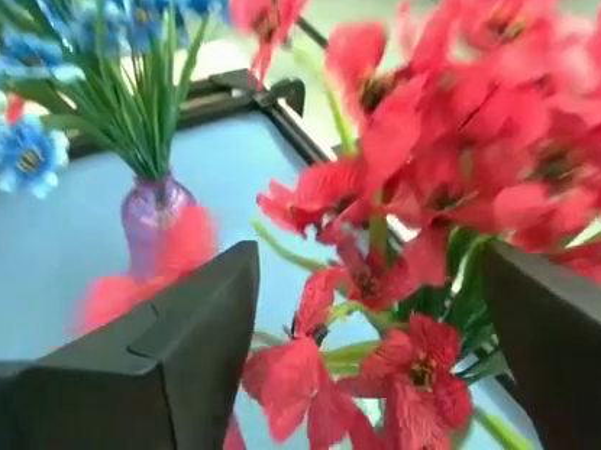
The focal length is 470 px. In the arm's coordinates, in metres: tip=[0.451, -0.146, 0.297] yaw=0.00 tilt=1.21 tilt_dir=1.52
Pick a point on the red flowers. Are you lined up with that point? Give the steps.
Red flowers: at (513, 117)
Spot straight below the gripper: (375, 299)
Error right in the image: about 0.028 m
Error up in the image: about 0.027 m
Image right, in the arm's axes = (cos(yaw), sin(yaw)) = (cos(0.00), sin(0.00)) = (1.000, 0.000)
Image up, in the arm's axes = (-sin(yaw), cos(yaw)) = (0.000, 1.000)
Move = error right * image right + error up * image up = 0.028 * (1.000, 0.000) + 0.027 * (0.000, 1.000) = (0.028, 0.027) m
New position = tip + move = (0.451, -0.146) + (0.028, 0.027) = (0.479, -0.119) m
Length of the move = sqrt(0.028^2 + 0.027^2) = 0.039 m
Lined up (within 0.02 m)? 0.039 >= 0.02, so no
